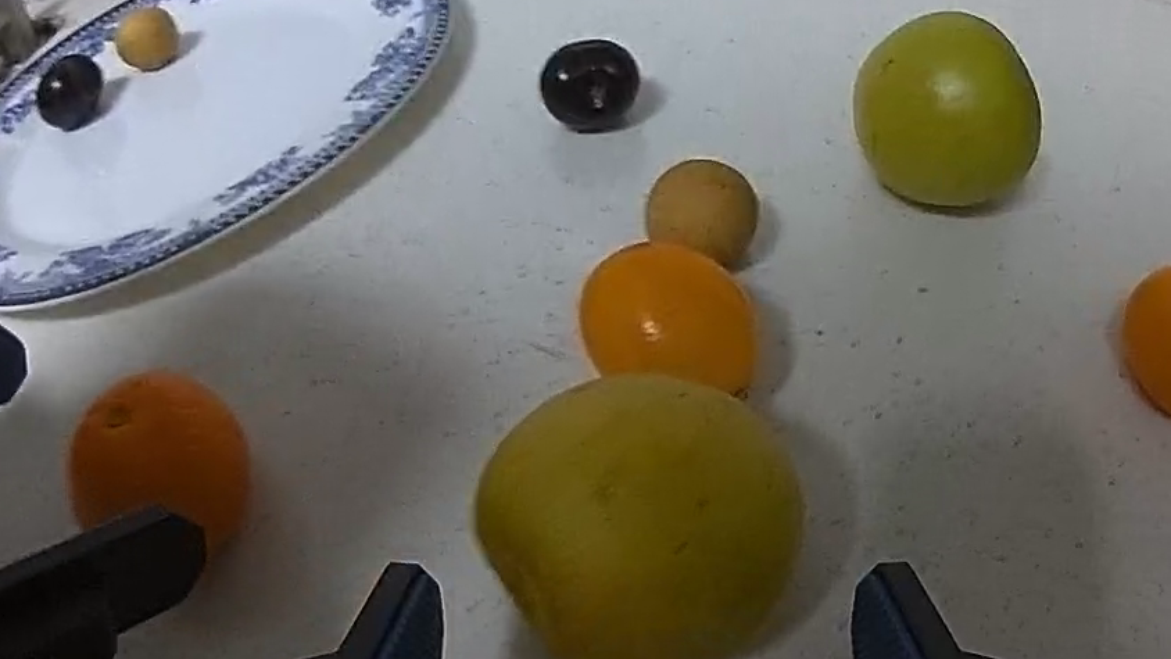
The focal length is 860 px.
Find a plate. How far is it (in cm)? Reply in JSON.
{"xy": [298, 42], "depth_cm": 29.4}
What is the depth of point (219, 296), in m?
0.211
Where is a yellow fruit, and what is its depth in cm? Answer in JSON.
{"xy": [637, 518], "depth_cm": 11.2}
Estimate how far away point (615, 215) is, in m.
0.220
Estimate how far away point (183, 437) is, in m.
0.144
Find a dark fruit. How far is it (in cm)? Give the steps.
Pixel: (591, 79)
Opposite edges: (540, 86), (638, 86)
Size in the image = 638 − 540 = 98 px
True size ≈ 2.8 cm
Distance = focal length × true size ÷ size in the image = 860 × 2.8 ÷ 98 = 24.6 cm
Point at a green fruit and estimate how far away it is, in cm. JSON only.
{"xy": [946, 104], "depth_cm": 18.7}
